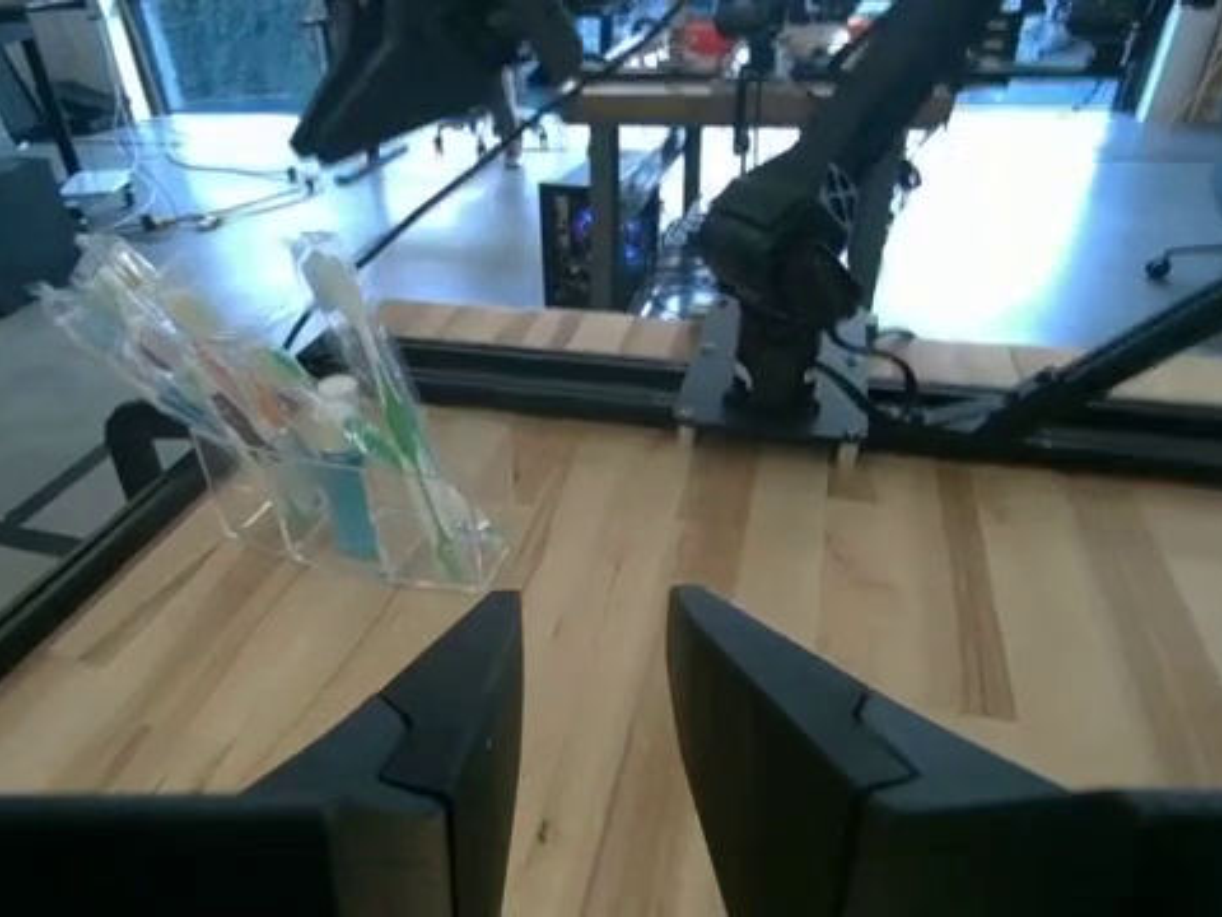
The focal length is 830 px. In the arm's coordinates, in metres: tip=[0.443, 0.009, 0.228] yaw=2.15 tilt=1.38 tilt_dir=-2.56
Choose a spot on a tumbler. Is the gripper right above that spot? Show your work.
Tumbler: pixel (334, 492)
Going straight down, the gripper lands: below the image
Error right in the image ≈ -0.129 m
Error up in the image ≈ 0.310 m
Image right, in the arm's axes = (cos(yaw), sin(yaw)) = (cos(2.15), sin(2.15)) = (-0.547, 0.837)
Image up, in the arm's axes = (-sin(yaw), cos(yaw)) = (-0.837, -0.547)
Move = error right * image right + error up * image up = -0.129 * (-0.547, 0.837) + 0.310 * (-0.837, -0.547) = (-0.189, -0.278) m
Goal = tip + move = (0.443, 0.009) + (-0.189, -0.278) = (0.254, -0.269) m
Distance to move = sqrt((-0.189)^2 + (-0.278)^2) = 0.336 m
Lined up (within 0.02 m)? 0.336 >= 0.02, so no
